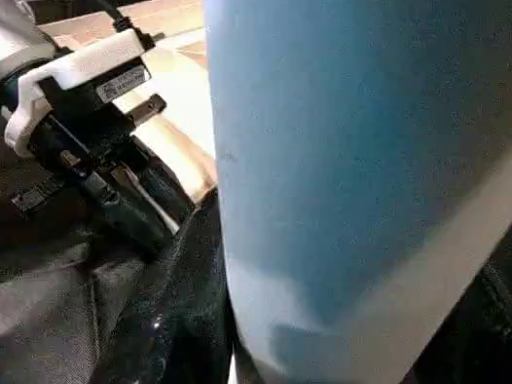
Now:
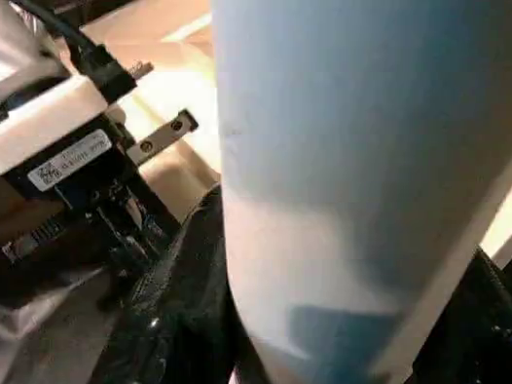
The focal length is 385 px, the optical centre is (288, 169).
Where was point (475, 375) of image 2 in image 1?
on the gripper
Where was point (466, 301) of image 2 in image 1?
on the gripper
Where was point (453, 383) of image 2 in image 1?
on the gripper
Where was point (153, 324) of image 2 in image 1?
on the gripper
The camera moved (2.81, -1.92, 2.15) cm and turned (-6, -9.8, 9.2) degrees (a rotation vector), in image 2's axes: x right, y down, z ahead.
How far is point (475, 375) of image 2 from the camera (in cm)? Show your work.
Match in image 1: it moves with the camera, so can't triangulate
Depth ~ 6.8 cm
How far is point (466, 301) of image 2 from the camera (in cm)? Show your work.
Match in image 1: it moves with the camera, so can't triangulate
Depth ~ 6.8 cm
